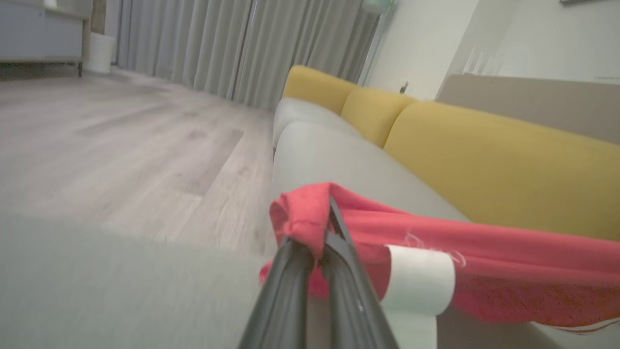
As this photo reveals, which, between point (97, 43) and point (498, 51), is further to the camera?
point (97, 43)

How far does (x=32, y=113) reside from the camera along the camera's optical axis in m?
1.25

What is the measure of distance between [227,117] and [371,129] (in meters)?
1.39

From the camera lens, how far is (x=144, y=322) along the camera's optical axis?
17.7 centimetres

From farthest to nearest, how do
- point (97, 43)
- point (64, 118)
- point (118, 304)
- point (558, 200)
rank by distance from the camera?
1. point (97, 43)
2. point (64, 118)
3. point (558, 200)
4. point (118, 304)

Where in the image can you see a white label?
(419, 279)

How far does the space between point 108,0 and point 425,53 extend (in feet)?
10.04

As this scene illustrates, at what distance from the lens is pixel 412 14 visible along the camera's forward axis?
7.728 feet

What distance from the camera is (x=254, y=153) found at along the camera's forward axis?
1.73 meters

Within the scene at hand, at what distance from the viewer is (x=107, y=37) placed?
2.36 meters

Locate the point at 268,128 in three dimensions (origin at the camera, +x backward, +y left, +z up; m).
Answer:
(-2.509, 0.408, 0.448)

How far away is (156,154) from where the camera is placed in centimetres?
126.1

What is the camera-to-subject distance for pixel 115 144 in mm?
1232

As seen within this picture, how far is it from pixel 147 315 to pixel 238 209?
0.87 metres

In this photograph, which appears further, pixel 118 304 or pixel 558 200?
pixel 558 200

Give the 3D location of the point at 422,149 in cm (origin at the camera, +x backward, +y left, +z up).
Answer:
(-114.9, -51.6, 11.3)

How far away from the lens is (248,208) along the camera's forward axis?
106.7 centimetres

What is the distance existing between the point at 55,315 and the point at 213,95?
11.374 feet

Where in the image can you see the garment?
(499,279)
